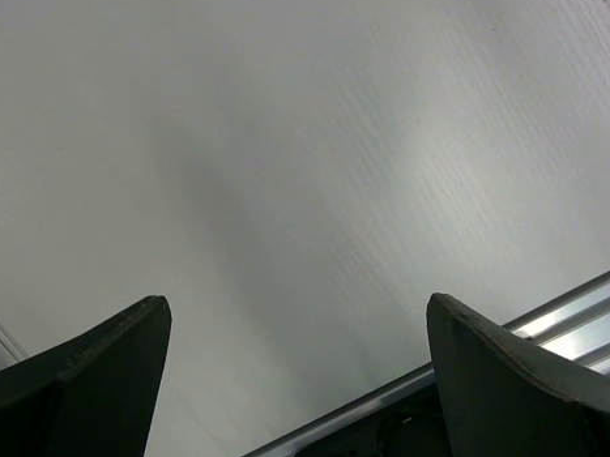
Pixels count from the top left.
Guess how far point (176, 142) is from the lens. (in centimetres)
32.5

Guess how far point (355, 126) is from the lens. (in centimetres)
31.0

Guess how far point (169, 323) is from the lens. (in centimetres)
15.1

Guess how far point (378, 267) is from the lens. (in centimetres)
33.5

